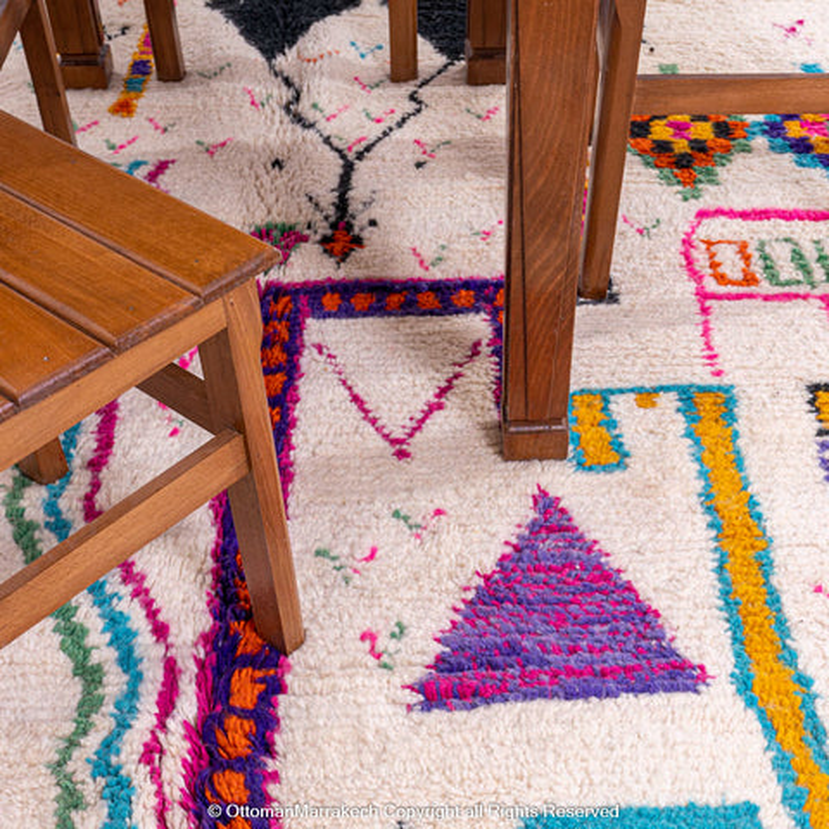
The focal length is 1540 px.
Depth reading at the wooden chair leg at <261, 479>? No need to be exact. Reply in plain English.
Answer:
Relative to the camera, the wooden chair leg at <261, 479> sits at a depth of 1.6 metres.
Of the point at <517, 555> and the point at <382, 335>, which is a longer way from the camera? Reply in plain English.
Answer:
Comparing the point at <517, 555> with the point at <382, 335>, the object at greater depth is the point at <382, 335>.
Find the distance between the point at <556, 275> and the camera. No need to be exact. Reply in plain English.
Answer:
The photo places the point at <556, 275> at a depth of 1.9 metres.
camera to the point at <546, 291> distance pls
No need to be exact. Reply in plain English.
Answer:
The range from the camera to the point at <546, 291> is 1.9 metres.
In three-dimensional space, how far apart are the point at <556, 275> and the wooden chair leg at <261, 479>? No need to be exact. Reply in plain English.
Answer:
The straight-line distance between the point at <556, 275> and the wooden chair leg at <261, 479> is 0.5 metres.
